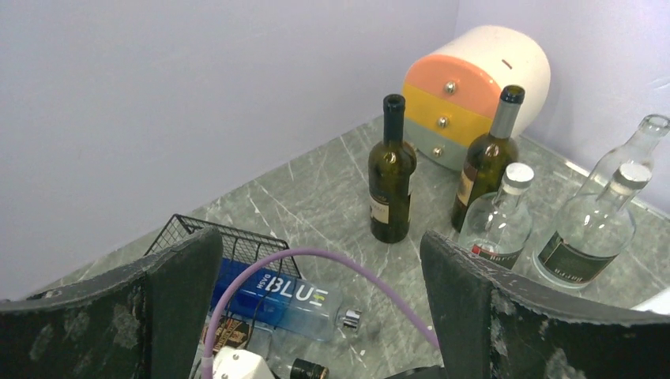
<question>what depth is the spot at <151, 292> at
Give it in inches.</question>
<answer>It's 3.5 inches away.</answer>
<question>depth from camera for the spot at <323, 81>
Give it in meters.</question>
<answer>It's roughly 0.748 meters from the lens.</answer>
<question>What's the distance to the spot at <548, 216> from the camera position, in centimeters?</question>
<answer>Depth: 65.1 centimeters.</answer>
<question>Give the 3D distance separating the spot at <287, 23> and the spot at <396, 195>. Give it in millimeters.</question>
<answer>They're about 377 millimeters apart.</answer>
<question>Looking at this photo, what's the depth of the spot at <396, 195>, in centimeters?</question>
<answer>About 54.1 centimeters.</answer>
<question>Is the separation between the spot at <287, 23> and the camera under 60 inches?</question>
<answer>yes</answer>
